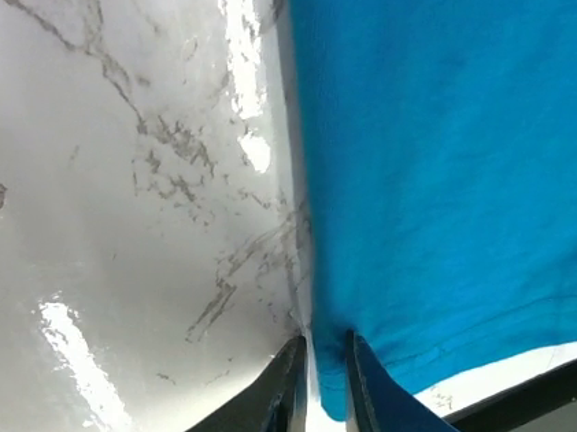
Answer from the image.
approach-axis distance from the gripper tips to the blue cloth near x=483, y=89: 31 mm
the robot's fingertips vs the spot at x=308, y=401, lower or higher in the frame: higher
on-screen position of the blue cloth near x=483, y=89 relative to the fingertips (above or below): above
